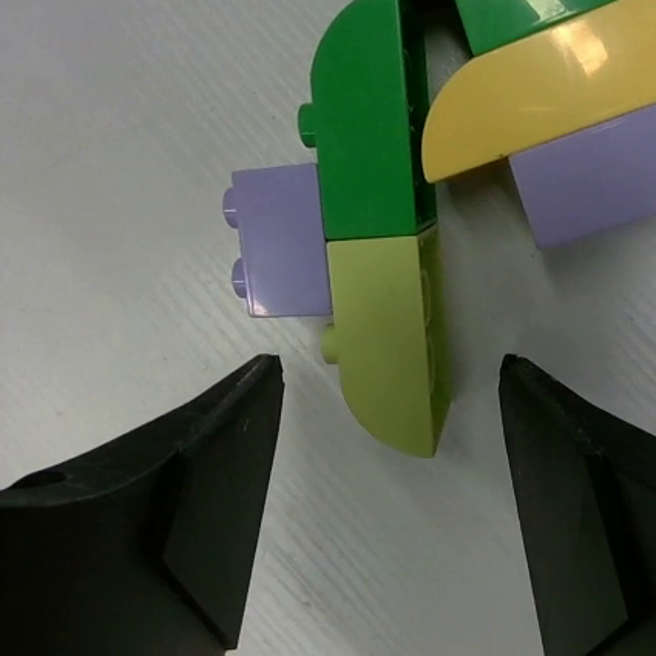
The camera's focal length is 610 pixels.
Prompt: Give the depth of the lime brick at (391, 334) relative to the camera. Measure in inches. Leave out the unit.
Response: 4.9

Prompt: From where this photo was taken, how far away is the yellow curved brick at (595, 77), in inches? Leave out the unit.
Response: 4.2

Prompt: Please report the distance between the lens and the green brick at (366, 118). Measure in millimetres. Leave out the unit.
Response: 117

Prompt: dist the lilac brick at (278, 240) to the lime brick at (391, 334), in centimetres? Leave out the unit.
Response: 3.0

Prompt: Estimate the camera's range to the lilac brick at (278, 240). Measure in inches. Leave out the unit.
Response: 4.9

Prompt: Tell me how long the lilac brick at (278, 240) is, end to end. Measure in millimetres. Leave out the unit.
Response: 30

